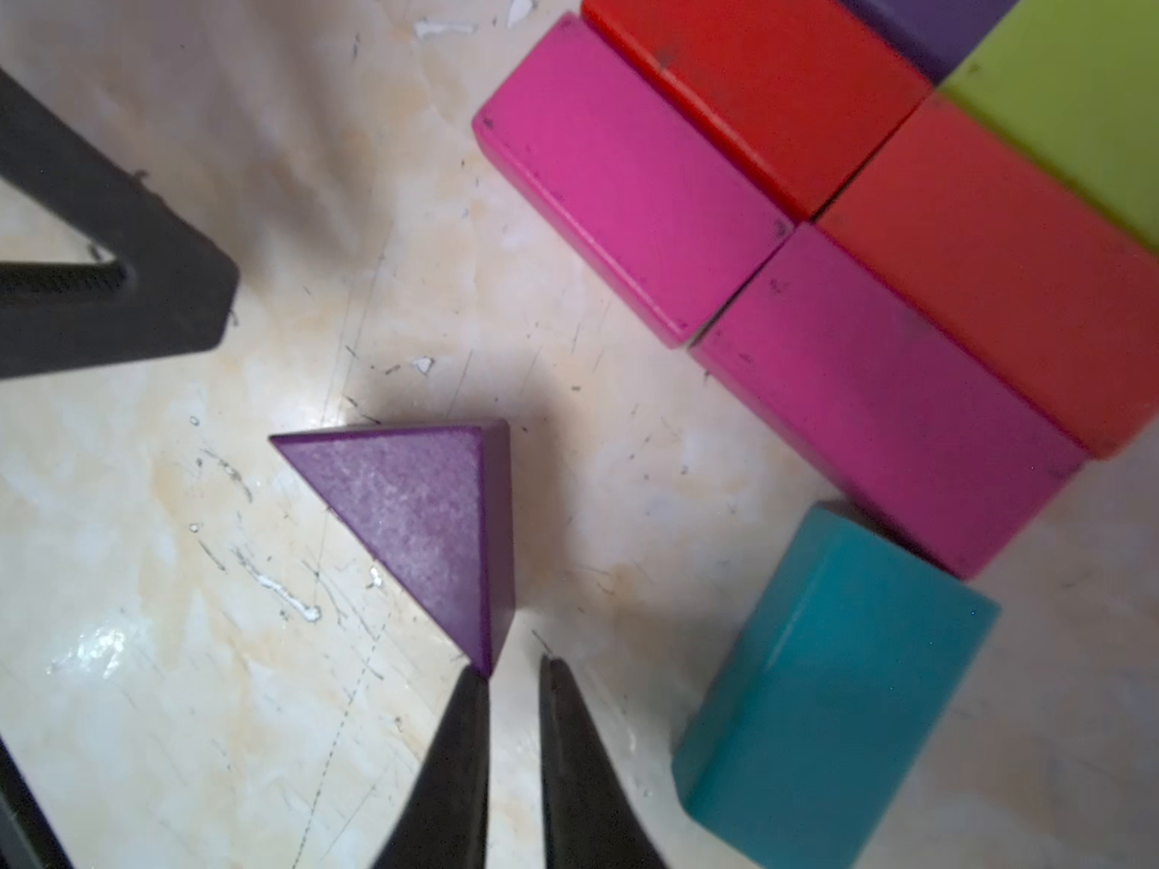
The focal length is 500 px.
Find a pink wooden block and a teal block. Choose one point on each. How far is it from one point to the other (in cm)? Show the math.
Pink wooden block: at (666, 220), depth ≈ 9.7 cm
Teal block: at (865, 631), depth ≈ 9.1 cm
Gap across the image ≈ 7.9 cm
Depth gap = 9.7 − 9.1 = 0.6 cm
Straight-line distance = √(gap across the image² + depth gap²) = √(7.9² + 0.6²) = 7.9 cm
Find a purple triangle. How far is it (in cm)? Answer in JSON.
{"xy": [412, 484], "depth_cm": 8.9}
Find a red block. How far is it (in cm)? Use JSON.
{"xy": [1069, 310], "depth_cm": 8.6}
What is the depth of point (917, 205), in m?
0.090
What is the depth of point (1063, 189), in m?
0.086
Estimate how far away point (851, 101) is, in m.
0.092
